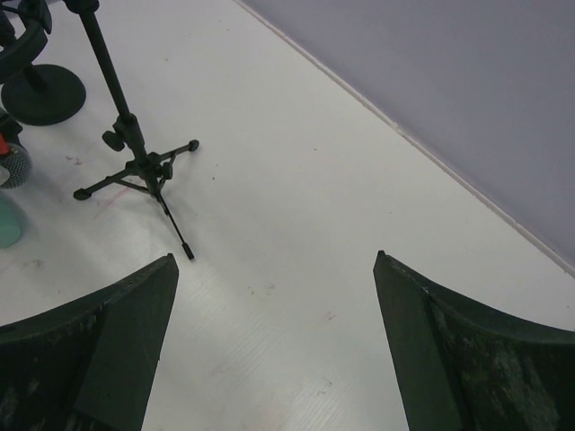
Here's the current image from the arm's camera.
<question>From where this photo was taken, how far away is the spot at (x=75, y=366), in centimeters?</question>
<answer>7.9 cm.</answer>
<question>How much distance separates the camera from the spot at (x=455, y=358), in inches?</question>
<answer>3.1 in.</answer>
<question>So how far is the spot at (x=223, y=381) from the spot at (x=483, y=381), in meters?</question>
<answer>0.386 m.</answer>
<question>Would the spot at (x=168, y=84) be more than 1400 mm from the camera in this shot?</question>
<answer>No.</answer>
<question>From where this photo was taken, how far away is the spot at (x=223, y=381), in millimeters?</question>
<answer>401 mm.</answer>
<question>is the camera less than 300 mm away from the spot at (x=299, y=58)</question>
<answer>No.</answer>
